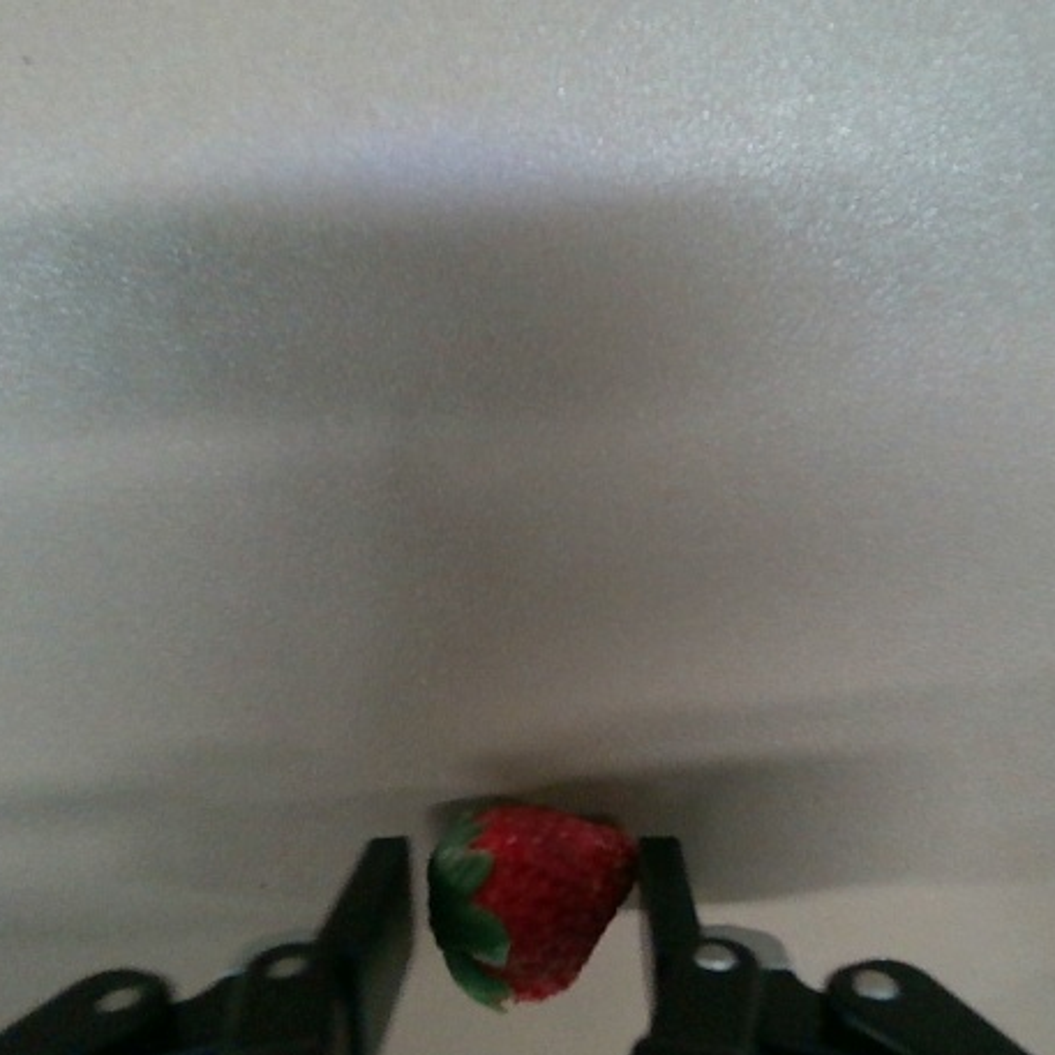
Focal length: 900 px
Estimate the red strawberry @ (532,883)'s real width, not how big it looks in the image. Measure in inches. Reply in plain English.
The red strawberry @ (532,883) has a width of 1.2 in.

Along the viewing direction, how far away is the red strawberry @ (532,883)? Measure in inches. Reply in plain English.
The depth of the red strawberry @ (532,883) is 5.6 in.

